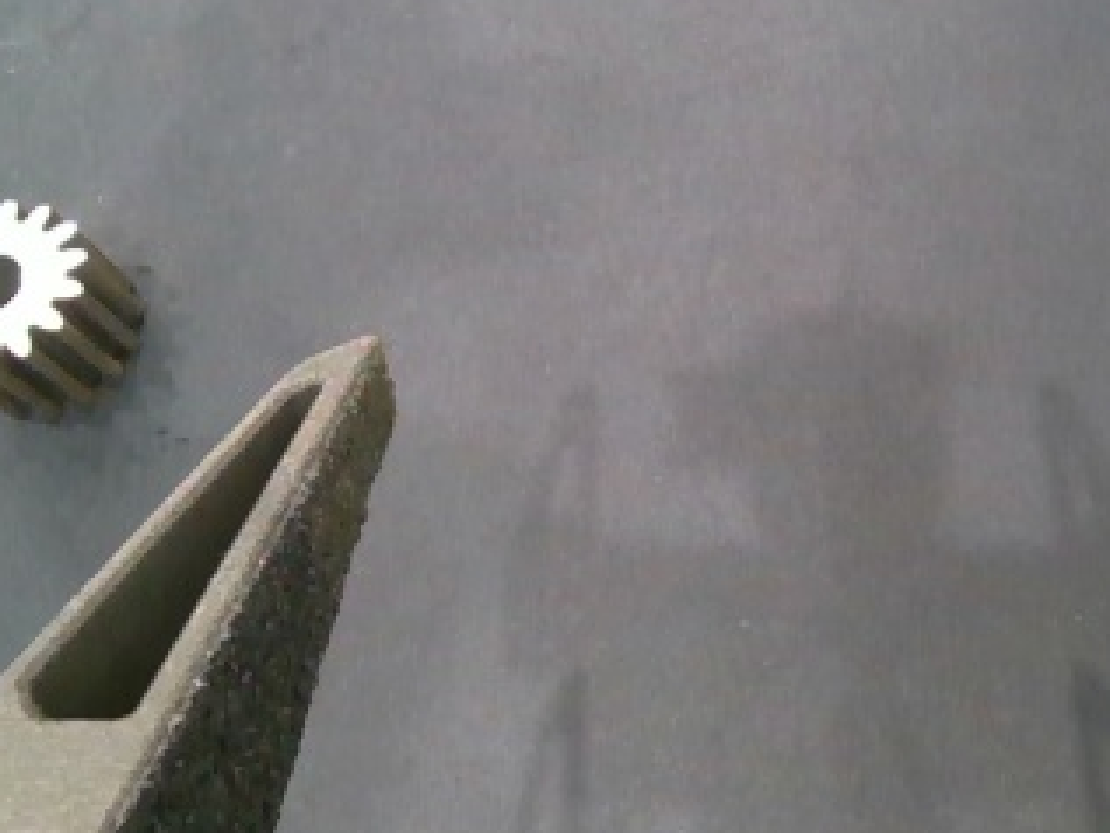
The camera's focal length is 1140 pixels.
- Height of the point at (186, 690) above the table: 14.8 cm
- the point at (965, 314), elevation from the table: 0.0 cm
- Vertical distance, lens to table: 22.5 cm
